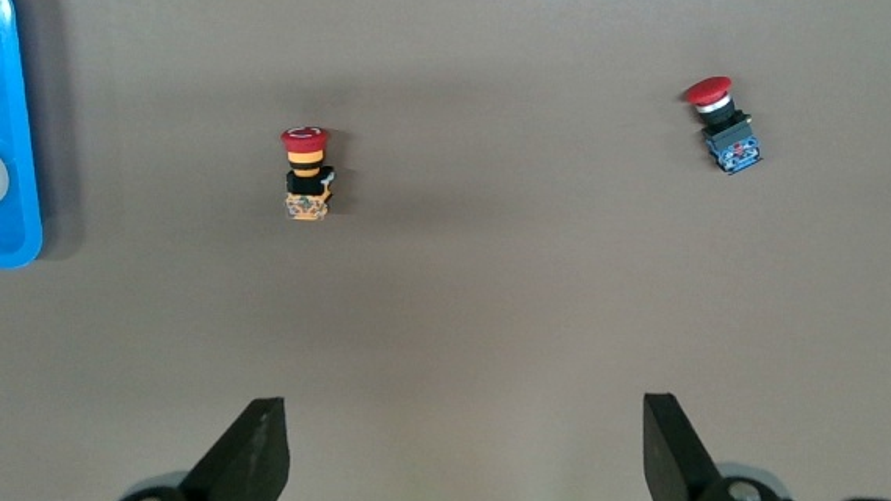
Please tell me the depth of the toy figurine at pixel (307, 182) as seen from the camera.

approx. 20.5in

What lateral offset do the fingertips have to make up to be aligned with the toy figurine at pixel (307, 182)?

left: 6.1in

